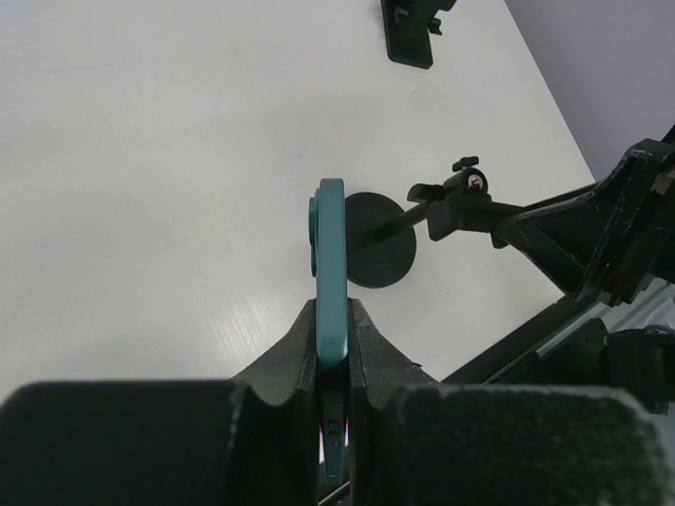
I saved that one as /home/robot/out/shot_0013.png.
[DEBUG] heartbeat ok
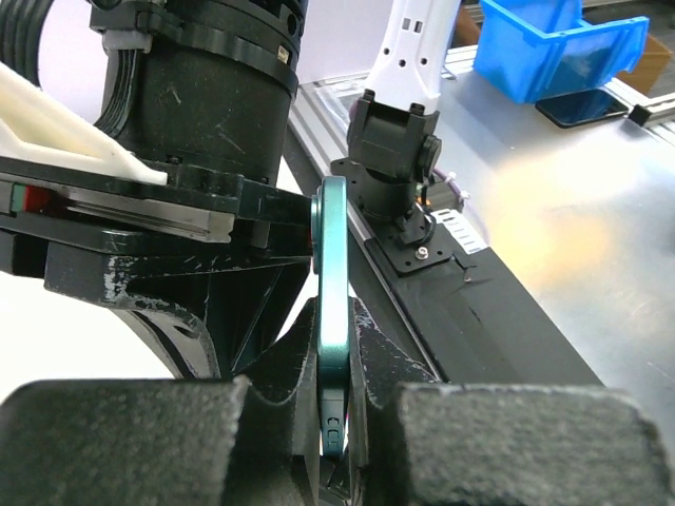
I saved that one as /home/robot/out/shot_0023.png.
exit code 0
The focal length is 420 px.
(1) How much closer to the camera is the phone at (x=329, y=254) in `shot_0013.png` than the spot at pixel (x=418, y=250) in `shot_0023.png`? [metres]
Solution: 0.337 meters
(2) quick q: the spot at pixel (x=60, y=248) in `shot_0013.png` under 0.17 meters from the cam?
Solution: no
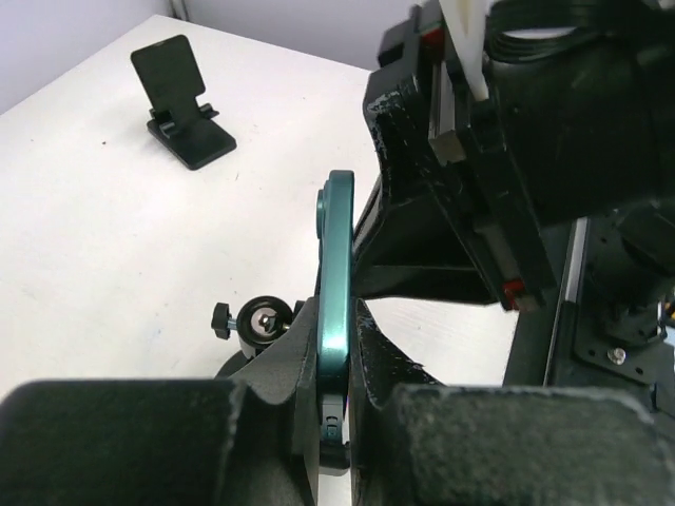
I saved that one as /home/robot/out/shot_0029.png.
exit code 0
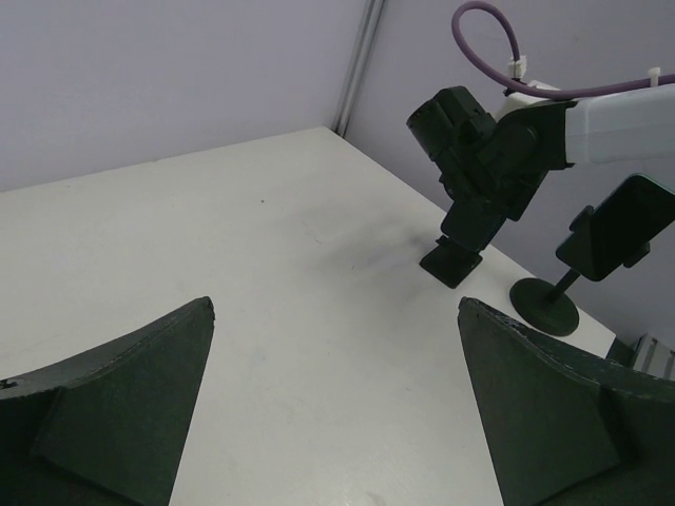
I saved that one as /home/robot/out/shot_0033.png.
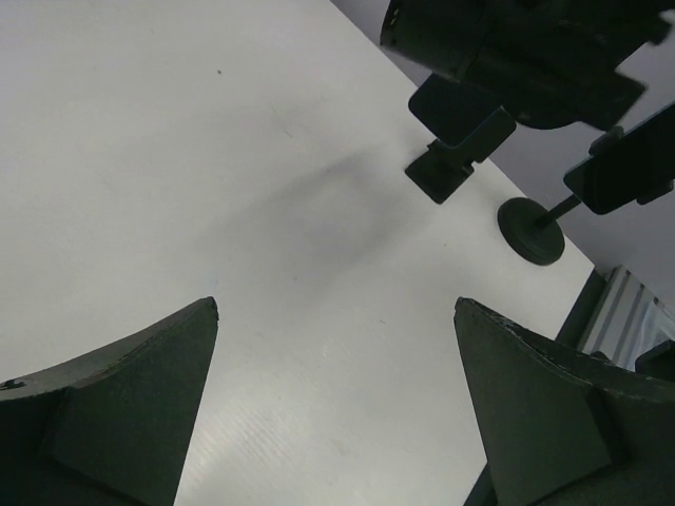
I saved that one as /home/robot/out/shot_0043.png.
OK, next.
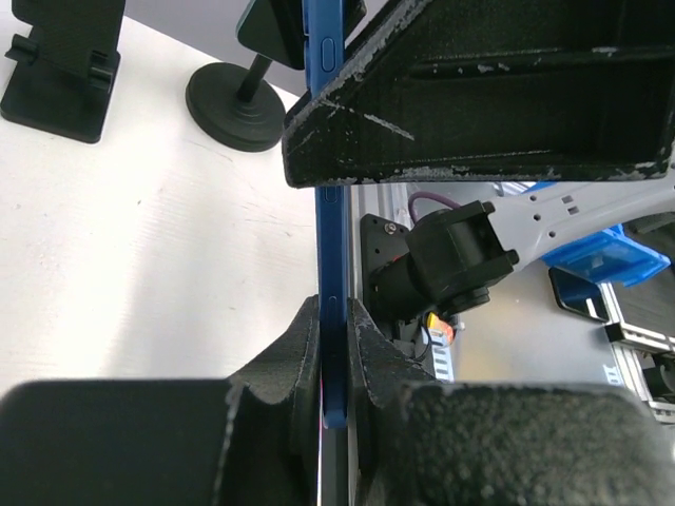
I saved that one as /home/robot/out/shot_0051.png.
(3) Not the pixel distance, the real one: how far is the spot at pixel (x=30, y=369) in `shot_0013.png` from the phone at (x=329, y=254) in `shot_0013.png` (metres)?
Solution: 0.336 meters
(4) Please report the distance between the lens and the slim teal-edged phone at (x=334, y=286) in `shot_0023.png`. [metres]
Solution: 0.113 meters
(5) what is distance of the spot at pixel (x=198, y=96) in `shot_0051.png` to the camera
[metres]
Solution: 0.421 meters
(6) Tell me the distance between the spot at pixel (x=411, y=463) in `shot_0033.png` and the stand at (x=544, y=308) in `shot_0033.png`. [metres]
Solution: 0.354 meters
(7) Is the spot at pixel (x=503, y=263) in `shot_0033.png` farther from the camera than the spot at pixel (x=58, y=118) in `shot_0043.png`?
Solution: yes
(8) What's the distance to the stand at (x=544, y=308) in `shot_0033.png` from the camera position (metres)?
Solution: 0.642 meters
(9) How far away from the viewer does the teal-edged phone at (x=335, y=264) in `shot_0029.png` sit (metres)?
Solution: 0.117 meters
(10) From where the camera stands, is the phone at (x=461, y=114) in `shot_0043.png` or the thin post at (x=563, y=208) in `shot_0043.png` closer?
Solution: the phone
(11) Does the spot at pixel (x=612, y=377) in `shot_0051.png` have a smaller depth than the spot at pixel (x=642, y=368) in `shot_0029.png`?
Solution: no
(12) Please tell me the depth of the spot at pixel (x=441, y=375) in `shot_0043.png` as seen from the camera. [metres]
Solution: 0.434 meters
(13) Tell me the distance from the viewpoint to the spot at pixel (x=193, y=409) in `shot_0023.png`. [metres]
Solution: 0.033 meters
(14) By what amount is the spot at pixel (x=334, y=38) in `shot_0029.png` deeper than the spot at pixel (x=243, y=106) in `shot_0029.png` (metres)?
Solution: 0.133 meters
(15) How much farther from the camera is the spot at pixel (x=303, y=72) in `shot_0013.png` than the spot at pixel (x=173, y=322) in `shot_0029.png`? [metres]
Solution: 0.119 meters
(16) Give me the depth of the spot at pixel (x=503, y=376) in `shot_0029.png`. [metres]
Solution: 0.356 meters
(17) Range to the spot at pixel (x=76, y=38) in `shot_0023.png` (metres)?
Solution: 0.511 meters
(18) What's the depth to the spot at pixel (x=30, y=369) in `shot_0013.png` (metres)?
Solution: 0.329 meters
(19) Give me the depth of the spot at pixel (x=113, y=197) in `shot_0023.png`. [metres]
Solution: 0.093 meters
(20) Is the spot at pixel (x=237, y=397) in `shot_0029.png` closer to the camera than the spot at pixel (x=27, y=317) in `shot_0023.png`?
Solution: yes
